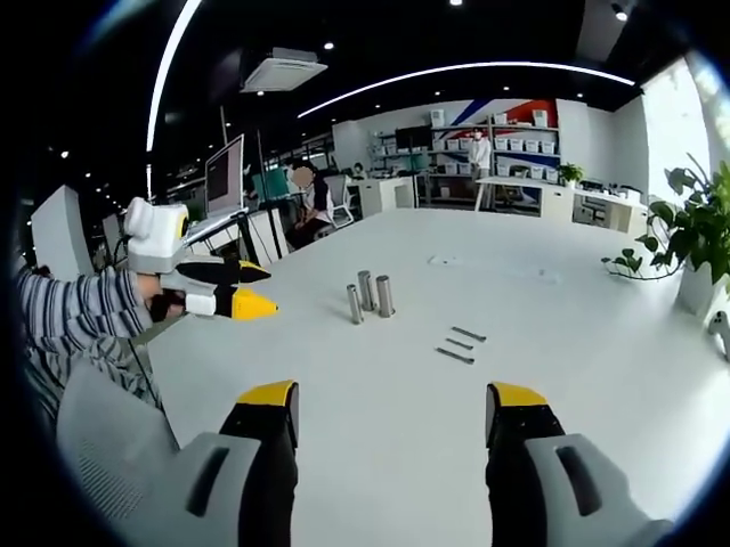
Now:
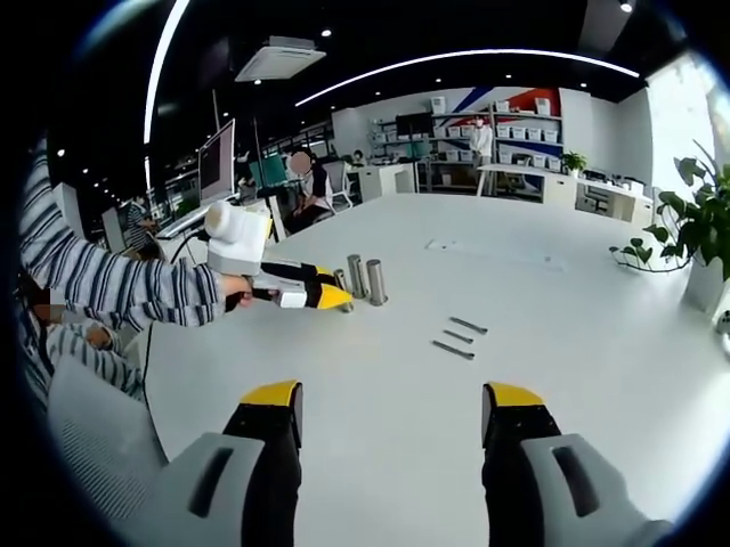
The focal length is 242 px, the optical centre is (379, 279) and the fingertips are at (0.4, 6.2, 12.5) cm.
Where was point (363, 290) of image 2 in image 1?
[372, 303]
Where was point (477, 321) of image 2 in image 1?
[476, 331]
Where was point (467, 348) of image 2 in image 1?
[467, 354]
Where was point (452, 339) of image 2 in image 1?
[454, 346]
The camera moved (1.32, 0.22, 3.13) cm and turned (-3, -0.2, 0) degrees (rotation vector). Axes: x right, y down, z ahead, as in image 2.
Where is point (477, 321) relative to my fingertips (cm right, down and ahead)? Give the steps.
Same point in image 1: (476, 331)
Lens distortion: small
With the camera's turn undone = (476, 331) rotated by (3, 0.2, 0) degrees = (476, 318)
Shift in y = 318 − 321 = -3 px, too small to triangulate
Estimated depth ≈ 28.6 cm
Right of the camera ≈ 12.4 cm
Down from the camera ≈ 5.4 cm
From the fingertips = (right, down, depth) − fingertips = (12.4, 5.4, 28.6) − (0.4, 6.2, 12.5) = (12.0, -0.8, 16.1) cm
Is that point where the fingertips would close? no
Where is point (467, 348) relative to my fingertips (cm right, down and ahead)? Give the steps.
Same point in image 1: (467, 354)
Lens distortion: small
With the camera's turn undone = (467, 354) rotated by (3, 0.2, 0) degrees = (467, 340)
Shift in y = 340 − 348 = -8 px, too small to triangulate
Estimated depth ≈ 25.1 cm
Right of the camera ≈ 9.8 cm
Down from the camera ≈ 7.7 cm
From the fingertips = (right, down, depth) − fingertips = (9.8, 7.7, 25.1) − (0.4, 6.2, 12.5) = (9.4, 1.5, 12.6) cm
Is that point where the fingertips would close? no
